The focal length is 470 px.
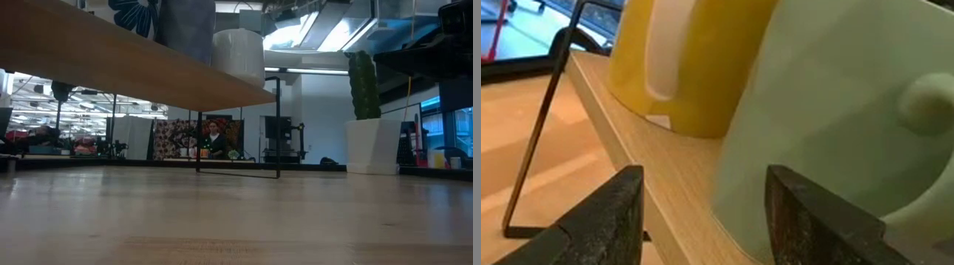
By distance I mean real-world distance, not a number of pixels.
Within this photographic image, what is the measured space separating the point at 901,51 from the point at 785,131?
0.144ft

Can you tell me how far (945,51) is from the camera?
0.424ft

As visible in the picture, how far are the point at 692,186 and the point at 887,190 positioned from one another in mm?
84

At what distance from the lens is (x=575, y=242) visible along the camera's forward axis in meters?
0.07

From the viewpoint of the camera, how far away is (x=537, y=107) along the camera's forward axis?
51.1 centimetres

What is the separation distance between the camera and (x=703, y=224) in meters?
0.18

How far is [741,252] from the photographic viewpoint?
176mm

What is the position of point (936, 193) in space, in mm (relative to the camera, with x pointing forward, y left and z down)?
(115, -50, 14)

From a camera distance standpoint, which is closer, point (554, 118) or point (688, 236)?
point (688, 236)

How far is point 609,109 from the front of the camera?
22.6 centimetres

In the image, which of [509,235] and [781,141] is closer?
[781,141]

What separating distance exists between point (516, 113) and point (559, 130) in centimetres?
4.9

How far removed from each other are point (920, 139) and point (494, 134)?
0.40 m

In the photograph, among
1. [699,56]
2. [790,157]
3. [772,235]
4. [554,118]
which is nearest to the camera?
[772,235]

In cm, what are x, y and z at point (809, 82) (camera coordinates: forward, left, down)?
(14.9, -2.8, -1.6)

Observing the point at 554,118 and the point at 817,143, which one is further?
the point at 554,118

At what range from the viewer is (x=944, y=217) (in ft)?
0.39

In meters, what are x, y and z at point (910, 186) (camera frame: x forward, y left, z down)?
(0.138, -0.053, 0.015)

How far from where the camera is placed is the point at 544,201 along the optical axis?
0.39 metres

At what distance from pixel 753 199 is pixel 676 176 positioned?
0.04m

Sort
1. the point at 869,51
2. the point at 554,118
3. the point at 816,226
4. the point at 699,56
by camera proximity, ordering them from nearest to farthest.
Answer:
the point at 816,226 < the point at 869,51 < the point at 699,56 < the point at 554,118

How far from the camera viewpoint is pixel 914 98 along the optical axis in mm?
131

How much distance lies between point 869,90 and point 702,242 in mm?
77
